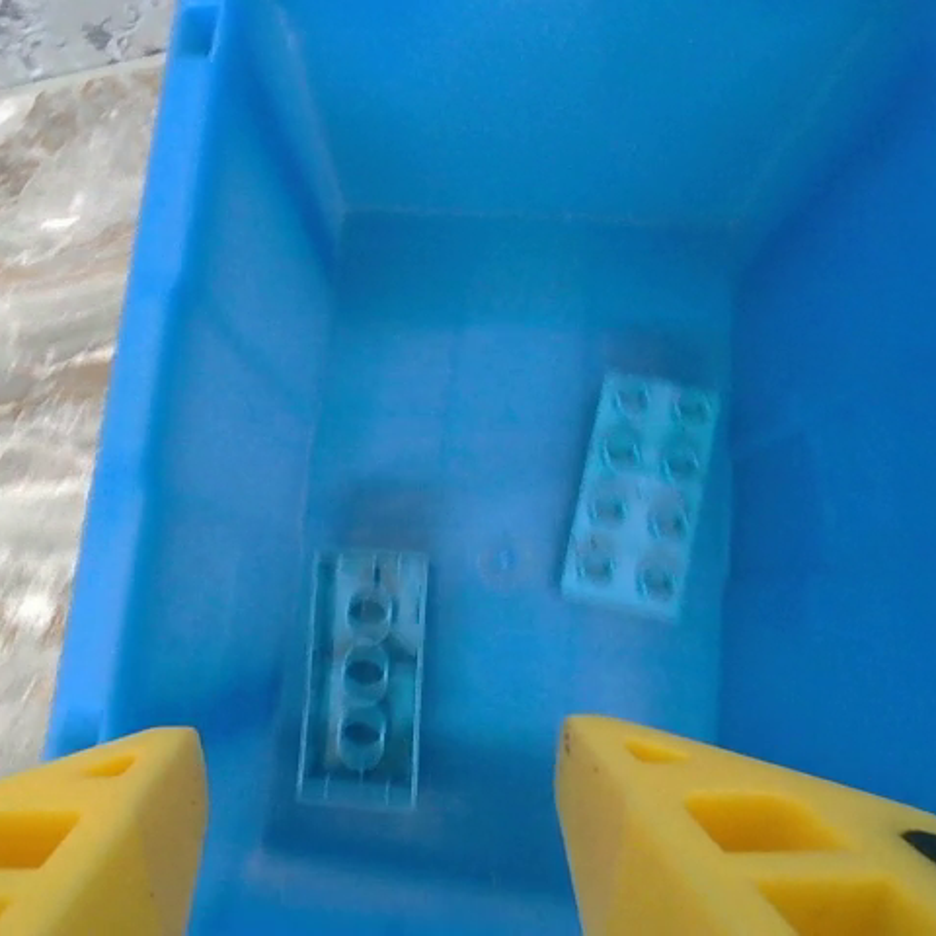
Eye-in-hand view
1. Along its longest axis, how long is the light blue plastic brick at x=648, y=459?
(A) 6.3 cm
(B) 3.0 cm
A
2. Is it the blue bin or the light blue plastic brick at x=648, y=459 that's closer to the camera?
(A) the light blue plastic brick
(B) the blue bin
A
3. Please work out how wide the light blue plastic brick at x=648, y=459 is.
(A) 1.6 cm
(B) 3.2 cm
B
